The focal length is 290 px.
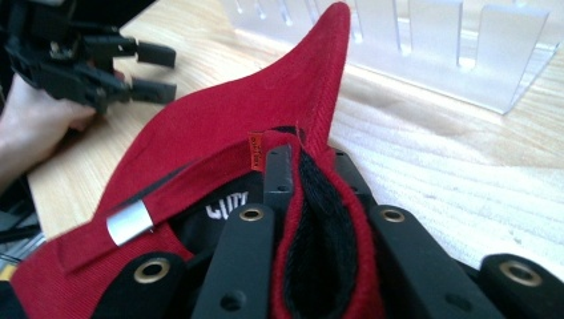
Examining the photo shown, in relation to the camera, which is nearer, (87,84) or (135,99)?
(87,84)

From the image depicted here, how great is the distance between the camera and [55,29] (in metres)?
0.237

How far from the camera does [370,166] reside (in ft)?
0.611

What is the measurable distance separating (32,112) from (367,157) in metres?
0.310

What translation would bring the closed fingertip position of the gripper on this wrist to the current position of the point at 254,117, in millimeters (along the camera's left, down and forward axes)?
(27, -35, 105)

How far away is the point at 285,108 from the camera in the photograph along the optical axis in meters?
0.200

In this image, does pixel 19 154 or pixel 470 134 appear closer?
pixel 470 134

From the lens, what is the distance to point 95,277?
169 millimetres

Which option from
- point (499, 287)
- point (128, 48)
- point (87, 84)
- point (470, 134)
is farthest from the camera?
point (128, 48)

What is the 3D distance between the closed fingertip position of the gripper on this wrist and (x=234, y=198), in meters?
0.081

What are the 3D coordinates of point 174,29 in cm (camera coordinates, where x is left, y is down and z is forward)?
(14.6, -18.3, 40.1)

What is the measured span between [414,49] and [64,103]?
0.310 m

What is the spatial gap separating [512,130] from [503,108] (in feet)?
0.048

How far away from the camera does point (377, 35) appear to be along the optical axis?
198 mm

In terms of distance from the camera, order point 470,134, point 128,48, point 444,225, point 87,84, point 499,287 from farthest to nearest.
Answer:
point 128,48 → point 87,84 → point 470,134 → point 444,225 → point 499,287

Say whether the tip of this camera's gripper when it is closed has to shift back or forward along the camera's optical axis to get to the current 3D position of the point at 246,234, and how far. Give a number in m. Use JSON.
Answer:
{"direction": "back", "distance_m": 0.042}

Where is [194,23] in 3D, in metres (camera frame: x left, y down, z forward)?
(0.115, -0.188, 0.393)

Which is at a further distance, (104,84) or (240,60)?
(240,60)

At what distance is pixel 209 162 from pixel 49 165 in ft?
0.826

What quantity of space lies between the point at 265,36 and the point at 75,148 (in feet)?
0.803

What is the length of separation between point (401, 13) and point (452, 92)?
0.062m

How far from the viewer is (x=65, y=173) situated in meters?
0.296

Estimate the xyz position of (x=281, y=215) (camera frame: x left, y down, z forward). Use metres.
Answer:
(-0.001, 0.016, 0.083)

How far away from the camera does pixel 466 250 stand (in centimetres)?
14.3

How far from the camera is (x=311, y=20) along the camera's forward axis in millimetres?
237

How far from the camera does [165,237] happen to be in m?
0.178

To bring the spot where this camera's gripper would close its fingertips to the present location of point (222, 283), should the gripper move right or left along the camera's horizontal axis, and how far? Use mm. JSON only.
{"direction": "left", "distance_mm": 20}
